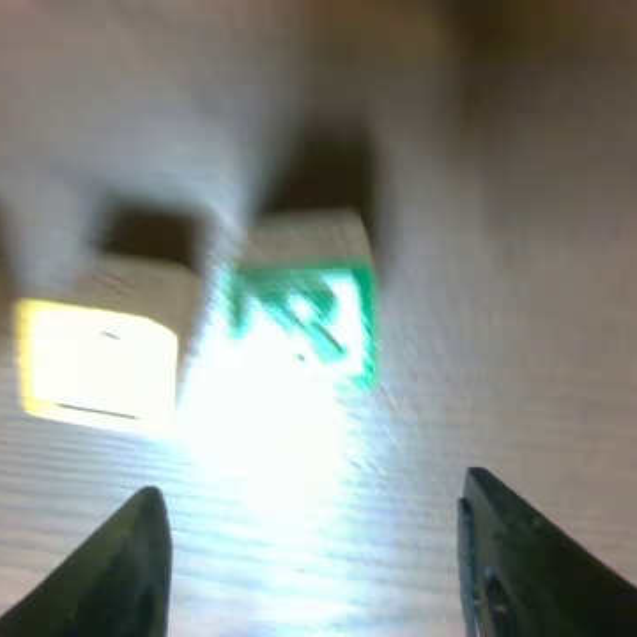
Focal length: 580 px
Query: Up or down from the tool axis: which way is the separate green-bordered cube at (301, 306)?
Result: up
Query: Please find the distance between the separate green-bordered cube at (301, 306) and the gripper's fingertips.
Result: 4.4 centimetres
